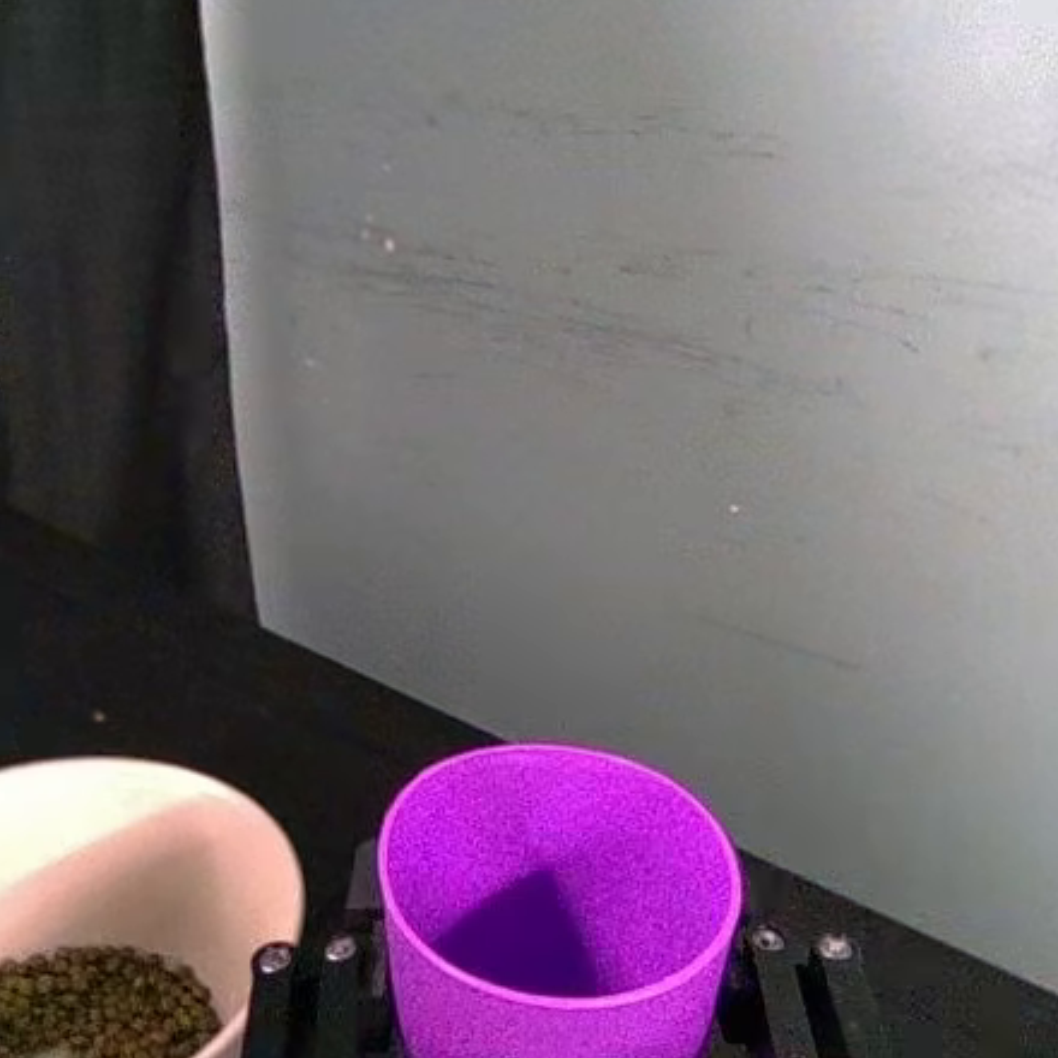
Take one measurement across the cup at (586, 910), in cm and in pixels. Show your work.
Real size: about 5.1 cm
Endpoints: (385, 920), (738, 903)
Size in pixels = sqrt((738 - 385)^2 + (920 - 903)^2) = 353 px
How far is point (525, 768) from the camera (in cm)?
15.8
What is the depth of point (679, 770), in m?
0.78
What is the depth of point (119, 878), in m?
0.30
